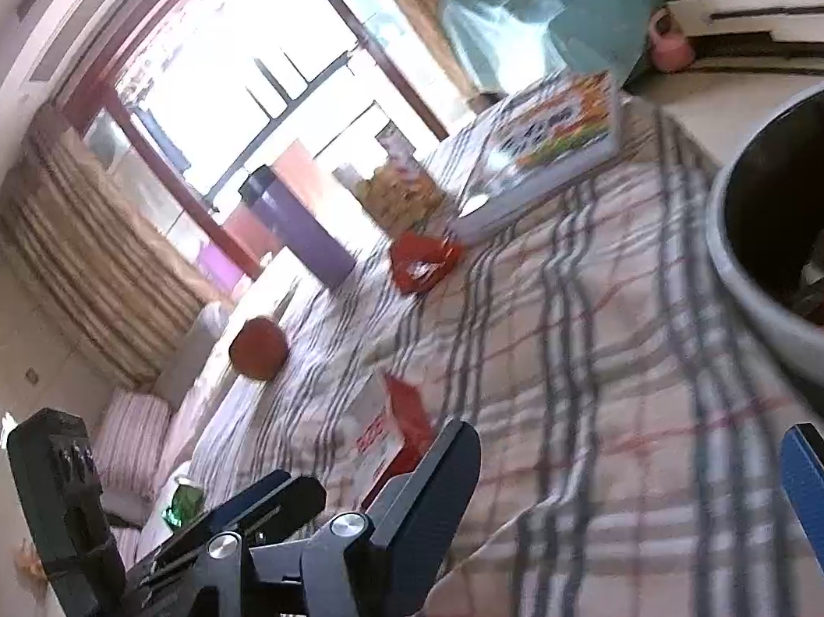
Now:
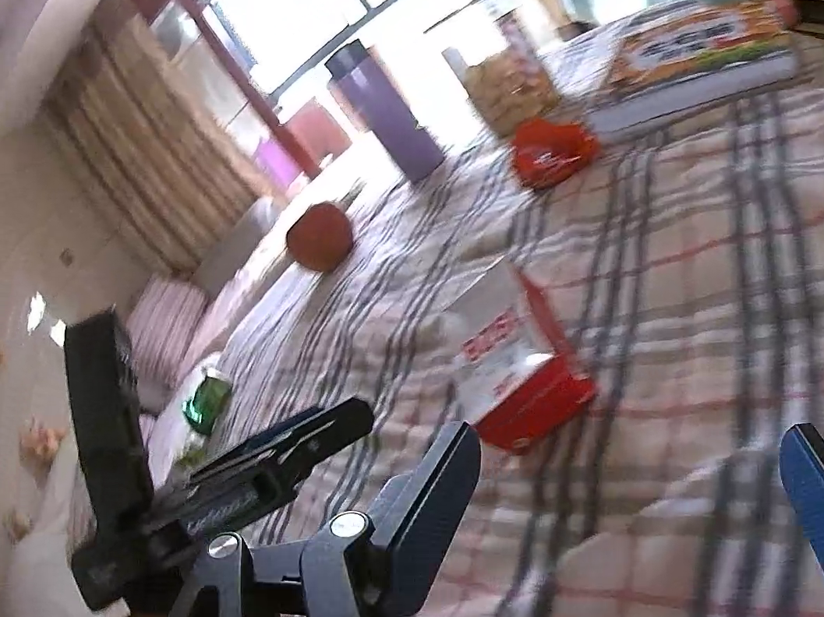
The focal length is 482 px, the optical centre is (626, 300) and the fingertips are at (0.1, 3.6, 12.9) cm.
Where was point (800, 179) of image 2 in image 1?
[588, 270]
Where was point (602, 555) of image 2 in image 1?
[450, 589]
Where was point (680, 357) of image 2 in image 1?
[505, 434]
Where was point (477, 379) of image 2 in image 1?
[364, 467]
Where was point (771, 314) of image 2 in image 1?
[566, 391]
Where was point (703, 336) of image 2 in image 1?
[520, 415]
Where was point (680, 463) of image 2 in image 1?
[500, 519]
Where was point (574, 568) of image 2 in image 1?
[434, 601]
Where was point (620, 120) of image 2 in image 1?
[475, 223]
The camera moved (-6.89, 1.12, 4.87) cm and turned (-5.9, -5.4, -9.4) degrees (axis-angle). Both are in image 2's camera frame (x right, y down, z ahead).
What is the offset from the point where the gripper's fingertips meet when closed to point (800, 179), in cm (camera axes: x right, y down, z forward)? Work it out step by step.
In image 1: (588, 270)
Lens distortion: too large to triangulate
Depth ≈ 19.8 cm
Right of the camera ≈ 7.7 cm
Down from the camera ≈ -5.3 cm
From the fingertips = (right, down, depth) - fingertips = (7.7, -5.3, 19.8) - (0.1, 3.6, 12.9) = (7.6, -8.9, 6.9) cm
Between the fingers? no
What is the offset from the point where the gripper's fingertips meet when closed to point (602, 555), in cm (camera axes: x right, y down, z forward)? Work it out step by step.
In image 1: (450, 589)
Lens distortion: too large to triangulate
Depth ≈ 14.2 cm
Right of the camera ≈ -0.8 cm
Down from the camera ≈ 8.3 cm
From the fingertips = (right, down, depth) - fingertips = (-0.8, 8.3, 14.2) - (0.1, 3.6, 12.9) = (-0.9, 4.7, 1.3) cm
Between the fingers? no
